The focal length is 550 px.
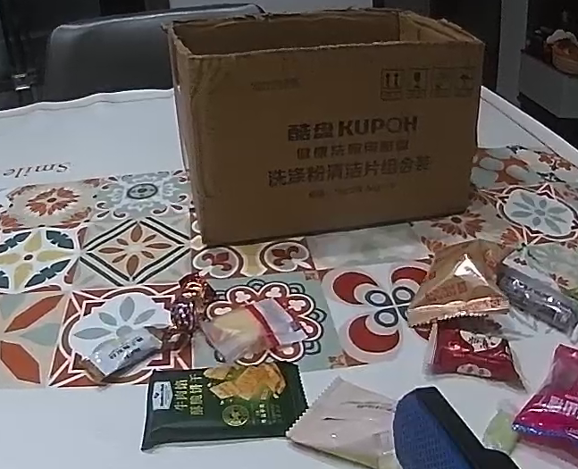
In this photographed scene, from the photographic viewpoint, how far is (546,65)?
231.1 cm

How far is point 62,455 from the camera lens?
10.36 inches

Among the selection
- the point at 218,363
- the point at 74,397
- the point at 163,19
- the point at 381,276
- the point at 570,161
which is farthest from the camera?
the point at 163,19

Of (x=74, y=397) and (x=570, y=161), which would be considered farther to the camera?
(x=570, y=161)

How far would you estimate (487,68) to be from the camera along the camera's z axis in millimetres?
2986

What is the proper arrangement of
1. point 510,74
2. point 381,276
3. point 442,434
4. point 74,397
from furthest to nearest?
point 510,74
point 381,276
point 74,397
point 442,434

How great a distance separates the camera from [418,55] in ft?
1.265

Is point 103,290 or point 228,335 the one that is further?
point 103,290

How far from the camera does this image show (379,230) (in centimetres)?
45.9

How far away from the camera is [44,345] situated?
1.099 ft

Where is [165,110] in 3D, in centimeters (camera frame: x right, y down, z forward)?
(-16.4, -17.0, 72.2)

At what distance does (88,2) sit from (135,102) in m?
0.973

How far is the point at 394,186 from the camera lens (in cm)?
44.2

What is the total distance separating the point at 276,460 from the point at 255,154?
217 mm

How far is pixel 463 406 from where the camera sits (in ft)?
0.985

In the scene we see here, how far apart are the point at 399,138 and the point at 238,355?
0.686 feet

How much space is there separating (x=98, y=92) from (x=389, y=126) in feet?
1.890

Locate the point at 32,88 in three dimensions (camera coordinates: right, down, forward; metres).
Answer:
(-0.814, -0.481, 1.595)

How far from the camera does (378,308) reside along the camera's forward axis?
0.376 meters

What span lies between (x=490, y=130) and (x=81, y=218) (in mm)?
497

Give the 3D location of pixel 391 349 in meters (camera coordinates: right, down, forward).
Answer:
(0.067, 0.072, 0.341)

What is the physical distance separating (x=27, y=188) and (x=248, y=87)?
0.303m

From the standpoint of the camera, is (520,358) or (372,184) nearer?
(520,358)
